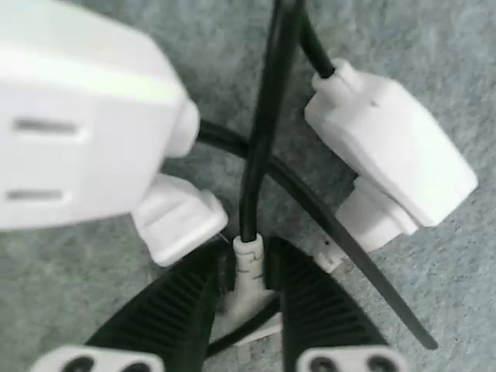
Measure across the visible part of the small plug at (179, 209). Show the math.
Actual size ≈ 2.1 cm
Edges: (140, 236), (208, 191)
Size in pixels = √((208 - 140)² + (236 - 191)²) = 82 px
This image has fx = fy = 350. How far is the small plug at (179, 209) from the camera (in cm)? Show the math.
Depth = focal length · actual size / size in pixels = 350 · 2.1 / 82 = 9.0 cm
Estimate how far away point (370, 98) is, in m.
0.08
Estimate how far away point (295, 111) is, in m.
0.10
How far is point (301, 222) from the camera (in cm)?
12.6
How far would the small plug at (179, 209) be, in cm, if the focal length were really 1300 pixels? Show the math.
Depth = focal length · actual size / size in pixels = 1300 · 2.1 / 82 = 33.3 cm
